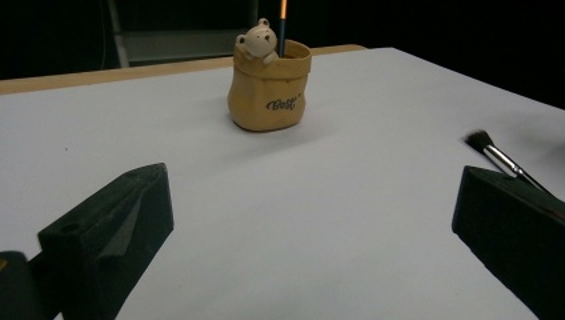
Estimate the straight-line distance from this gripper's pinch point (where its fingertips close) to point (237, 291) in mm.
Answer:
93

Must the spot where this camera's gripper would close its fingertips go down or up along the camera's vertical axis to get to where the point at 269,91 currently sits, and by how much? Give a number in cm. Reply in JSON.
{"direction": "up", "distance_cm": 7.3}

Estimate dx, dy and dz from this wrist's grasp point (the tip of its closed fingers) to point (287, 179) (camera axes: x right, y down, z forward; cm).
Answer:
(-0.6, 0.9, 13.6)

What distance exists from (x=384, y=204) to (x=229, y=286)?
140 mm

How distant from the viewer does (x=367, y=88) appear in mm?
438

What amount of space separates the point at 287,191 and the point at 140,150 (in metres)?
0.138

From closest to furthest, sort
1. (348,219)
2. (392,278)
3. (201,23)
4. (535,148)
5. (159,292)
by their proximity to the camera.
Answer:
(159,292)
(392,278)
(348,219)
(535,148)
(201,23)

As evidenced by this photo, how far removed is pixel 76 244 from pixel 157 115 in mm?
282

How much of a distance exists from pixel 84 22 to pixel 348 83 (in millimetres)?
1521

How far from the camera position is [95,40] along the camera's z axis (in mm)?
1440

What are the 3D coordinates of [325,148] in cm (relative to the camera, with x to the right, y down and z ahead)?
(4.3, -1.2, 29.5)

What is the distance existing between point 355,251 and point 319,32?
6.787ft

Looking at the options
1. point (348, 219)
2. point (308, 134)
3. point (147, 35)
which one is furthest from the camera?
point (147, 35)

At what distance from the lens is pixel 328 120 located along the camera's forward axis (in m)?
0.344

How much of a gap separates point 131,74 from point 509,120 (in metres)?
0.554

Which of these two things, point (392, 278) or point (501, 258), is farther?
point (392, 278)

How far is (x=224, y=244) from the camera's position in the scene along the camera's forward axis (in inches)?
7.47

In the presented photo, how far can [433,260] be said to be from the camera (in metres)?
0.199

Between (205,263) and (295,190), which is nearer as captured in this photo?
(205,263)

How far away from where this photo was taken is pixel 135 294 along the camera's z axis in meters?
0.158

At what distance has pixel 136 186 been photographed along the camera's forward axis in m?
0.074

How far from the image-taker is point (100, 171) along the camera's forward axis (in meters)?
0.232

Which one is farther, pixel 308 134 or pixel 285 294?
pixel 308 134

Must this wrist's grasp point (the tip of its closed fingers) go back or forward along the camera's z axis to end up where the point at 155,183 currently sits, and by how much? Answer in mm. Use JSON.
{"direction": "back", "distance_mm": 35}

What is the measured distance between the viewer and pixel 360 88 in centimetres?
43.5

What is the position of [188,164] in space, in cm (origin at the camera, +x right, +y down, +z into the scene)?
(-8.2, 0.4, 25.1)

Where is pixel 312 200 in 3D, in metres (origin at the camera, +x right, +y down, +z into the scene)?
(0.024, 0.032, 0.233)
